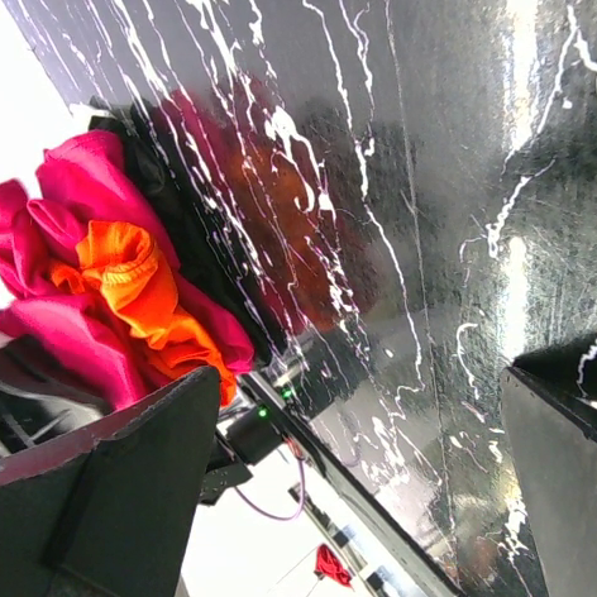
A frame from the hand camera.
Input: hey which is nearer the gripper tips, the orange shirt at pixel (130, 291) or the pink shirt at pixel (29, 209)? Use a full sentence.
Output: In the comparison of the orange shirt at pixel (130, 291) and the pink shirt at pixel (29, 209), the gripper's nearest is the orange shirt.
